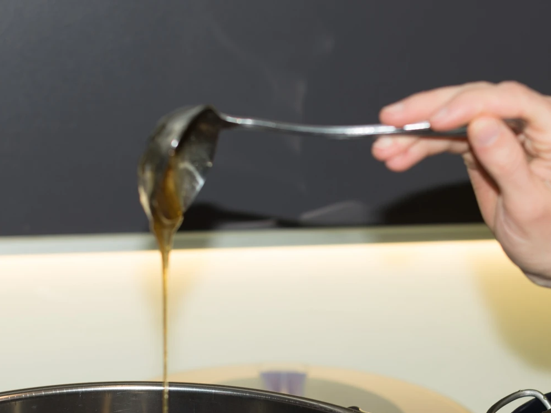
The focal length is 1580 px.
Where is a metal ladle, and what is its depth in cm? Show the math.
Location: (198, 150)
Endpoints: (138, 168), (521, 121)
Size in pixels = √((521 − 138)² + (168 − 121)²) = 386 px
True size ≈ 20.8 cm
Depth = focal length × true size ÷ size in pixels = 1580 × 20.8 ÷ 386 = 85.1 cm
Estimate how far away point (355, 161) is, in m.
1.359
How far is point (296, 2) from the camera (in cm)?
128.2
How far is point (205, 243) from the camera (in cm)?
135.0
